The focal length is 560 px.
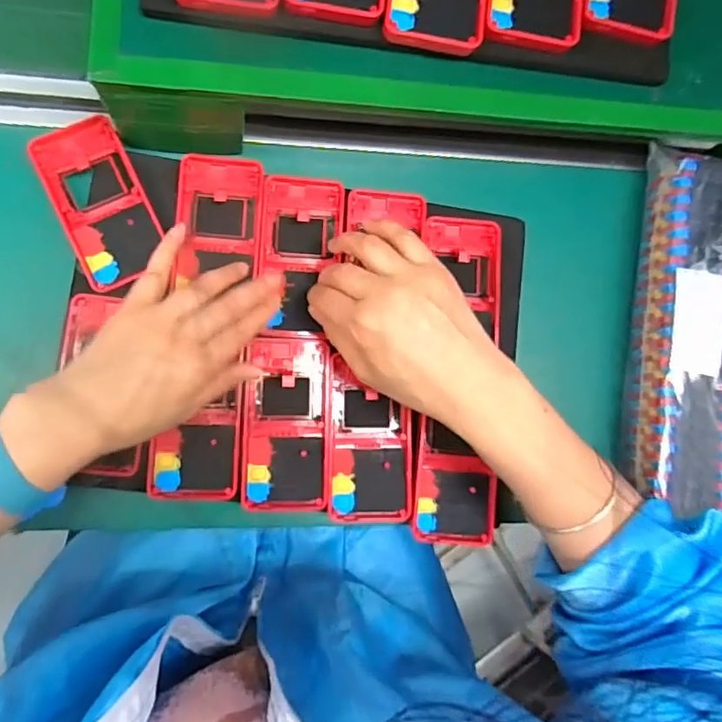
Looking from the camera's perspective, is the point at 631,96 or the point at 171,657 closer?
the point at 171,657

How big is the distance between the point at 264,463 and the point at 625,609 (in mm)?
242

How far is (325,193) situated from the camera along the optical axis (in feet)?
1.39

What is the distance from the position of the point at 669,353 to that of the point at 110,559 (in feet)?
1.56

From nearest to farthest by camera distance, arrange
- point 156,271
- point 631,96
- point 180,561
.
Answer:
point 156,271 → point 631,96 → point 180,561

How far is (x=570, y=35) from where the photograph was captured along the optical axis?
352 millimetres

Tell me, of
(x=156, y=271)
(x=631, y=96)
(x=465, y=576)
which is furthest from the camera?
(x=465, y=576)

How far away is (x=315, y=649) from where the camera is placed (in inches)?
13.90

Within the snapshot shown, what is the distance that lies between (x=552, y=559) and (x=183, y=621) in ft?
0.81

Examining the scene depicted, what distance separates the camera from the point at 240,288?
1.211 feet

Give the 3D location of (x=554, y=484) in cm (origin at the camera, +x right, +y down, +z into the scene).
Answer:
(11.6, 7.3, 36.1)

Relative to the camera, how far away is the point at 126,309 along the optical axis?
0.34 meters

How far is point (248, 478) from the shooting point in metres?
0.40

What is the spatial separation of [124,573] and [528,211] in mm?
440

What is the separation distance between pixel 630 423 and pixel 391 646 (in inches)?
10.11

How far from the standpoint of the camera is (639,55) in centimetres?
37.6

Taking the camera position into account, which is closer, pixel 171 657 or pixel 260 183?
pixel 171 657

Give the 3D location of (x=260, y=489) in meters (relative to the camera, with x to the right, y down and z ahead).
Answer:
(-0.074, 0.090, 0.404)

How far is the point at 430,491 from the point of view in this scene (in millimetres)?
433

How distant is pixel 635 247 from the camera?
1.633 ft

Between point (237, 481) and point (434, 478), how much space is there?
0.15 metres

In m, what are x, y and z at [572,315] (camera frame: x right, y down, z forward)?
(0.175, -0.041, 0.484)
